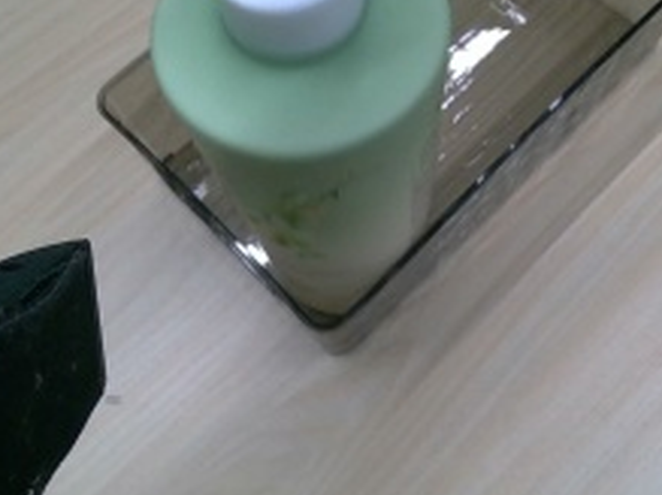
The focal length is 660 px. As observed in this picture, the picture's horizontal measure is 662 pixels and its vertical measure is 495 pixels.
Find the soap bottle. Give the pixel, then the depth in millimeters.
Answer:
[309, 140], 158 millimeters

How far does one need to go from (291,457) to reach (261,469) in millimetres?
15

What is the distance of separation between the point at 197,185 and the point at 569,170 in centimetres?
20.2

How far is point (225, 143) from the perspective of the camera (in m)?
0.16

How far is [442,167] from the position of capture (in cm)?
35.2

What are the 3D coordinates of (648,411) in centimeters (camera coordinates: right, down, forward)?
(15.0, 7.8, 30.4)

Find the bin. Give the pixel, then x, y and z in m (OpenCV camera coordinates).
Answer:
[563, 4], at (0.137, -0.143, 0.376)

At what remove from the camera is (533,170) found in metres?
0.34

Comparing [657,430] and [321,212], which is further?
[657,430]

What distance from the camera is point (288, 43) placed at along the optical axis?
5.89 inches

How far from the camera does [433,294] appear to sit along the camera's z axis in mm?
333

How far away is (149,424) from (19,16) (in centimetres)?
27.0

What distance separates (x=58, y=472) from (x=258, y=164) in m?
0.23

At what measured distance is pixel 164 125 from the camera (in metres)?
0.35

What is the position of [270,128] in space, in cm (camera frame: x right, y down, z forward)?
(-1.4, -2.9, 15.8)

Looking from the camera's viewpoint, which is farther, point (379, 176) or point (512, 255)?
point (512, 255)

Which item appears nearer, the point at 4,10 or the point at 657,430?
the point at 657,430

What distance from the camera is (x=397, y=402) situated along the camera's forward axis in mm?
318

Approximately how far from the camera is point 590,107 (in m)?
0.33
